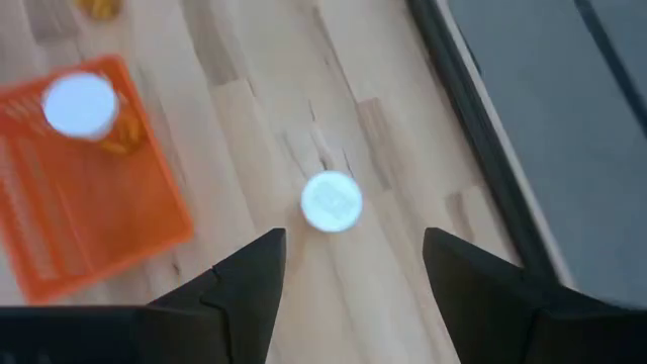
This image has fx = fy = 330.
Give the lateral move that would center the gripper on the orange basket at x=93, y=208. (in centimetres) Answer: 20.6 cm left, approximately.
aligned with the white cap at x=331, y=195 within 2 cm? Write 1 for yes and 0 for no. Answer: 0
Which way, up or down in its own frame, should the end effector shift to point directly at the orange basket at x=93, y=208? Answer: It's down.
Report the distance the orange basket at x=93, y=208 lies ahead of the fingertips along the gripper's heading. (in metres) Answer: Roughly 0.155 m ahead of the tips.
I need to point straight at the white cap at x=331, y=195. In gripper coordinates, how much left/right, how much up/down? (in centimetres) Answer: You'd move 0.6 cm left and 3.6 cm down.
